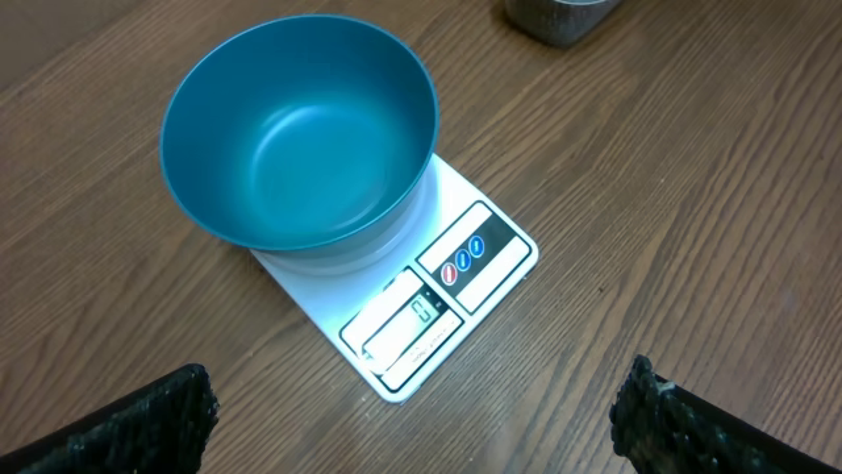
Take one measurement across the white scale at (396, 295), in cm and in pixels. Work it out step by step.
Actual size ≈ 15.1 cm
Edges: (323, 332), (471, 184)
Size in pixels = √((471 − 323)² + (332 − 184)²) = 209 px
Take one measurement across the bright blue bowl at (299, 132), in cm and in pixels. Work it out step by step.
Actual size ≈ 16.5 cm
Edges: (173, 195), (424, 70)
Size in pixels = √((424 − 173)² + (195 − 70)²) = 280 px
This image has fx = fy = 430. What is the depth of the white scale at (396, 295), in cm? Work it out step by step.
Depth = focal length × actual size ÷ size in pixels = 430 × 15.1 ÷ 209 = 31.1 cm
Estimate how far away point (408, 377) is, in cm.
28.0
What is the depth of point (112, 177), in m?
0.363
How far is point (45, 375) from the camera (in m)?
0.302
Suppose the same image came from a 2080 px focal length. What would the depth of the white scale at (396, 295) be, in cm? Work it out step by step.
Depth = focal length × actual size ÷ size in pixels = 2080 × 15.1 ÷ 209 = 150.3 cm
